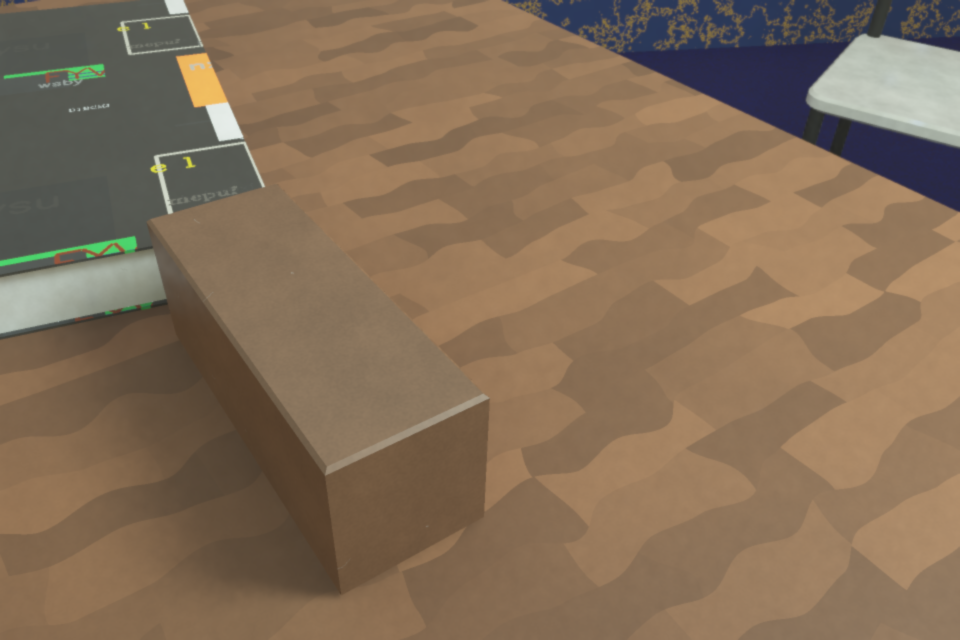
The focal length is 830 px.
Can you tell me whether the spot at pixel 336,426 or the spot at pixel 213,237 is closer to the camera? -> the spot at pixel 336,426
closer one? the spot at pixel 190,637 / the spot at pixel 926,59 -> the spot at pixel 190,637
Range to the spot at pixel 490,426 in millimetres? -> 238 millimeters
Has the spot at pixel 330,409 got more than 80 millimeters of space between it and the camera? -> yep
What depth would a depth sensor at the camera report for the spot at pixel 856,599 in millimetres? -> 197 millimeters
